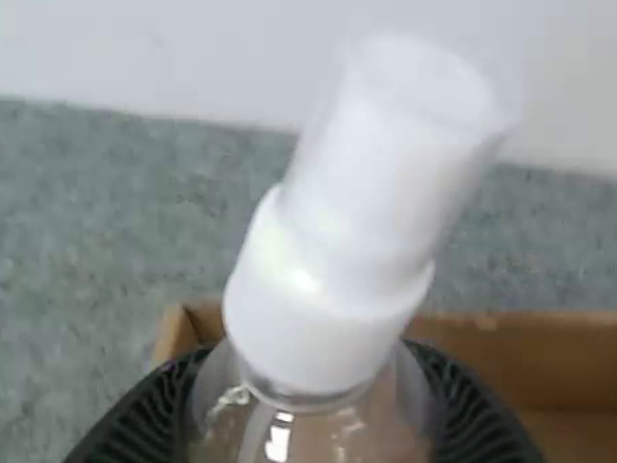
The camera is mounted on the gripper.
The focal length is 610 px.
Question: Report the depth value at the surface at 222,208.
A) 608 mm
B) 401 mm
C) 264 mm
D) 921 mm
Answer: C

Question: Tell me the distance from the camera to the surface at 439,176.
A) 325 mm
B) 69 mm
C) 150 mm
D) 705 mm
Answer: B

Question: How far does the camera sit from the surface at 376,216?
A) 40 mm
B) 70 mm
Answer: B

